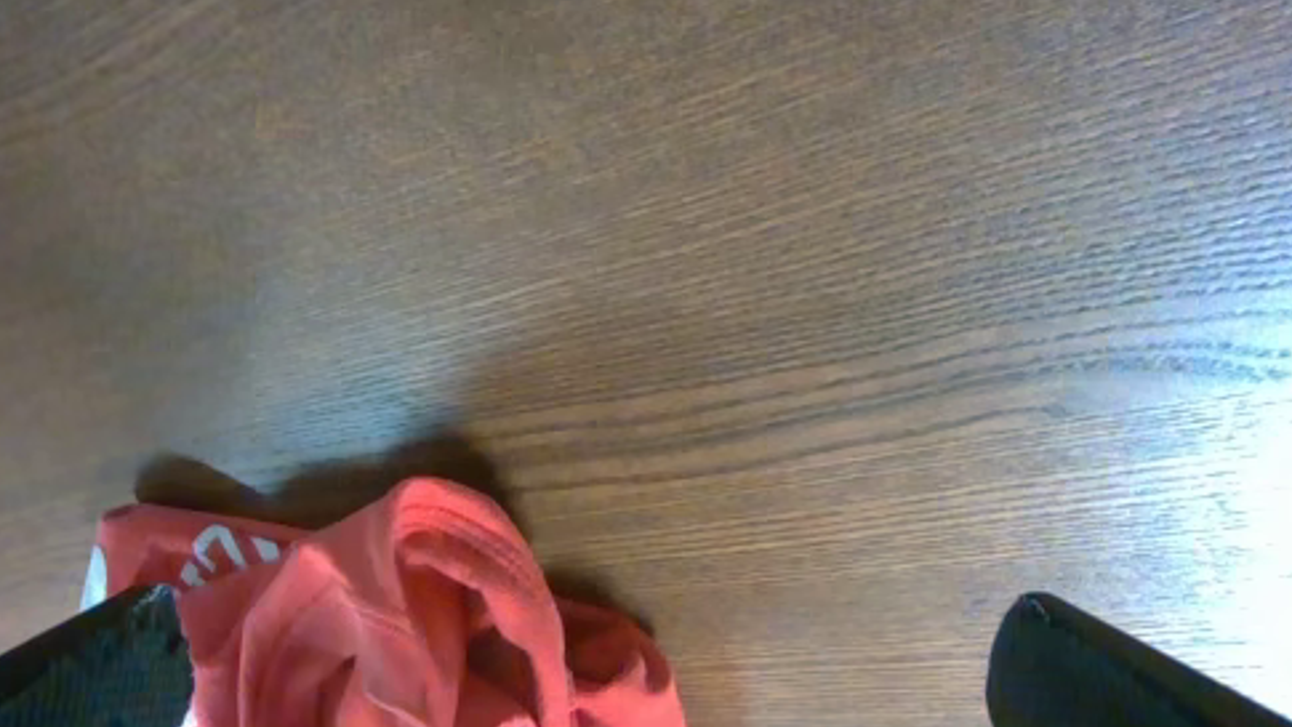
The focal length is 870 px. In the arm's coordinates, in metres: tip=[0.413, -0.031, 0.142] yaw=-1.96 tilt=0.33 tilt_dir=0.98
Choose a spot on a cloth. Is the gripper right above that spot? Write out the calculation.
Cloth: at (403, 677)
Spot straight below the gripper: (777, 256)
Error right in the picture ≈ -0.088 m
Error up in the picture ≈ -0.118 m
Picture right, in the arm's axes = (cos(yaw), sin(yaw)) = (cos(-1.96), sin(-1.96)) = (-0.379, -0.925)
Picture up, in the arm's axes = (-sin(yaw), cos(yaw)) = (0.925, -0.379)
Move = error right × picture right + error up × picture up = -0.088 × (-0.379, -0.925) + (-0.118) × (0.925, -0.379) = (-0.076, 0.126) m
New position = tip + move = (0.413, -0.031) + (-0.076, 0.126) = (0.337, 0.095) m
Distance to move = √((-0.076)² + 0.126²) = 0.147 m
Lined up (within 0.02 m)? 0.147 ≥ 0.02, so no
